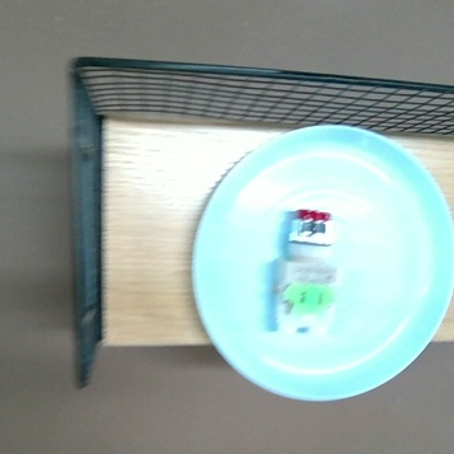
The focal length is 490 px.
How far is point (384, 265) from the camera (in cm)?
34.8
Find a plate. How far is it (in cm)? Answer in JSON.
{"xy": [393, 248], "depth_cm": 34.7}
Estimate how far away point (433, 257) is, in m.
0.348
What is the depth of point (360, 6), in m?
0.491
